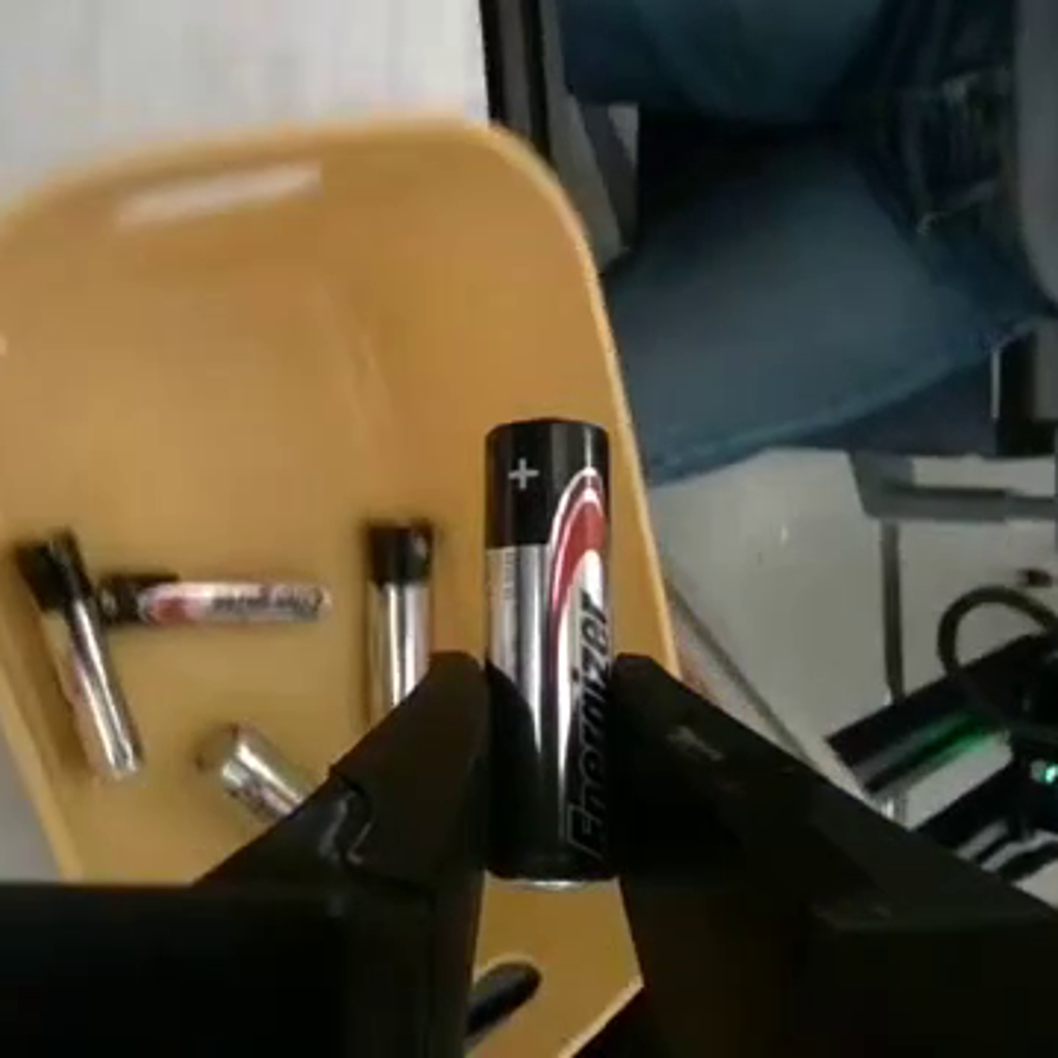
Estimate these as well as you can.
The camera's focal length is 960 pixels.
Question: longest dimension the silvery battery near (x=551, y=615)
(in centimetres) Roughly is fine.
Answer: 4 cm

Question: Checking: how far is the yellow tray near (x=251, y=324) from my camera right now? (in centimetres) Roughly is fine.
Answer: 19 cm

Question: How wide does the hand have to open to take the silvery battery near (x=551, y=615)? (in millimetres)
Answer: 12 mm

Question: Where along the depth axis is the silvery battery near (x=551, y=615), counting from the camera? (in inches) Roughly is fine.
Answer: 4 in

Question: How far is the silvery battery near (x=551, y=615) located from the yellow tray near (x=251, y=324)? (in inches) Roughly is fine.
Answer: 5 in

